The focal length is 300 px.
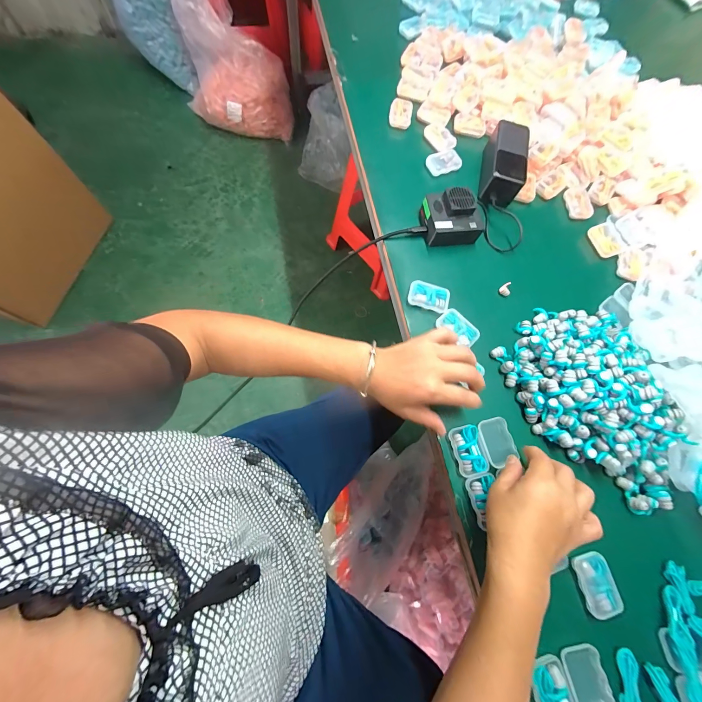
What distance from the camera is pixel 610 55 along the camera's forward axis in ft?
2.053

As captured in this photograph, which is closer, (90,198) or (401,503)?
(401,503)

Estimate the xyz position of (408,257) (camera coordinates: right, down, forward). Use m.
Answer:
(0.086, -0.139, 0.454)

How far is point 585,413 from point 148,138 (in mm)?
2055

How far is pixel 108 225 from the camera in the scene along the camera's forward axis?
115.4 cm

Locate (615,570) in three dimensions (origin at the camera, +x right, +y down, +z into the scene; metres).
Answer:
(0.296, 0.246, 0.339)

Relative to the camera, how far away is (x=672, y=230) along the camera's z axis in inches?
19.09

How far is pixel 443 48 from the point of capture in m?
0.585

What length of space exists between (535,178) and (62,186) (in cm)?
142.2

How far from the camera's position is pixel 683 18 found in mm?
811

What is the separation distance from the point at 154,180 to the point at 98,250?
1.398ft

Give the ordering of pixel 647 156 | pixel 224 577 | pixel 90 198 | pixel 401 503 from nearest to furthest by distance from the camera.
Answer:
pixel 224 577, pixel 647 156, pixel 401 503, pixel 90 198

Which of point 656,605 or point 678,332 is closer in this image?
point 656,605

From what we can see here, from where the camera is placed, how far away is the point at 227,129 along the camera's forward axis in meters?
1.413

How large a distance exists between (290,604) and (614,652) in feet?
1.107

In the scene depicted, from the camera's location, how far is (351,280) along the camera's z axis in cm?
124.5

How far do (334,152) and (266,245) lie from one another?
539 millimetres

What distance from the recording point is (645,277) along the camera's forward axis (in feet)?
1.490

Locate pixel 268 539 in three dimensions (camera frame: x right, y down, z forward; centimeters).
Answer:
(-8.8, 20.0, 32.1)

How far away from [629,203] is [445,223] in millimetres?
346

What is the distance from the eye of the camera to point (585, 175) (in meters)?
0.527

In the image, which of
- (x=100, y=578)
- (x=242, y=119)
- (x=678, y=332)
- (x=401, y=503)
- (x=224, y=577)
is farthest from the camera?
(x=242, y=119)

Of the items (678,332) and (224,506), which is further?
(678,332)
